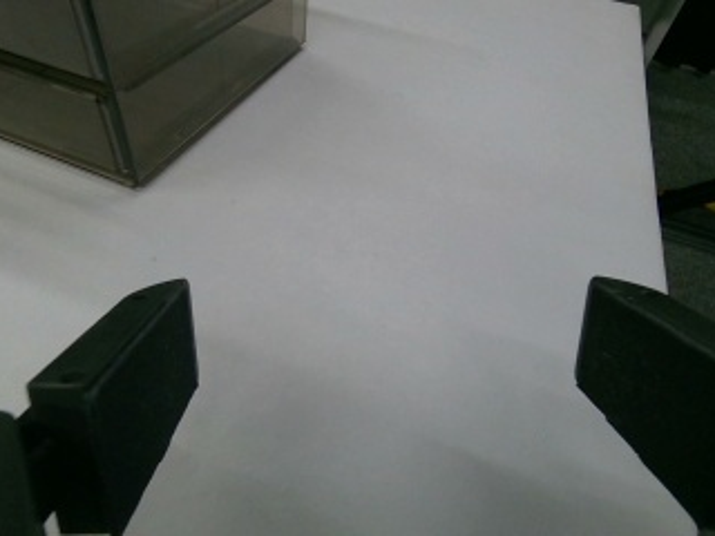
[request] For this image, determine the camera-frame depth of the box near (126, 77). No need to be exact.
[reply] 14 centimetres
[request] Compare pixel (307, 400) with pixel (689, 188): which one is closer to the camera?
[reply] pixel (307, 400)
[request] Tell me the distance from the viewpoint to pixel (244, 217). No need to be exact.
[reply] 16 centimetres
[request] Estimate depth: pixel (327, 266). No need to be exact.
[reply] 15 centimetres
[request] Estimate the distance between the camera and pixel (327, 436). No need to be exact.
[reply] 12 centimetres
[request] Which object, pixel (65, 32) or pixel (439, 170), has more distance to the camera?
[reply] pixel (439, 170)
